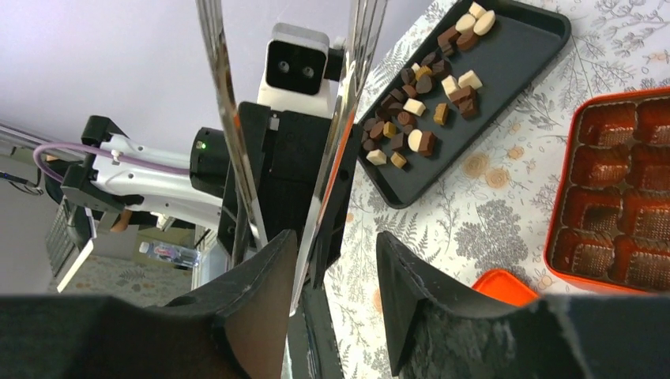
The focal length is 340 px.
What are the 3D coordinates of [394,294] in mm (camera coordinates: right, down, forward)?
(16, 29, 99)

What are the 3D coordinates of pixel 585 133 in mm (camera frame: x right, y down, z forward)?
(253, -61, 345)

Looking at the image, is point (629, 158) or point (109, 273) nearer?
point (629, 158)

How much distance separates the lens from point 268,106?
23.6 cm

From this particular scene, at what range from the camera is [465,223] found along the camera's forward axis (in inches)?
18.03

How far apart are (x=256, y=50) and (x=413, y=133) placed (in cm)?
39.1

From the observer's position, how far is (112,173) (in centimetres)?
37.6

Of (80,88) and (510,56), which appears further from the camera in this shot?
(80,88)

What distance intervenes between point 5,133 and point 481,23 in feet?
3.187

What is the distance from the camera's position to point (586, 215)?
1.091 feet

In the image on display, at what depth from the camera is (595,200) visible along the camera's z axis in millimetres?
331

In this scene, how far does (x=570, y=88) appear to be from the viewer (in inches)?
16.32

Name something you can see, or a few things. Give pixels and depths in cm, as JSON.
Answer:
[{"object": "orange box", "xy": [623, 189], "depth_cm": 31.2}]

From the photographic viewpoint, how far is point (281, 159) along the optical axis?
24.9 centimetres

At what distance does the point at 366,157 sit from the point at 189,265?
805mm

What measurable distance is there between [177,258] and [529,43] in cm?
109.8

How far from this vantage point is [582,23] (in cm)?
43.2

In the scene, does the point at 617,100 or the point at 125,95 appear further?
the point at 125,95
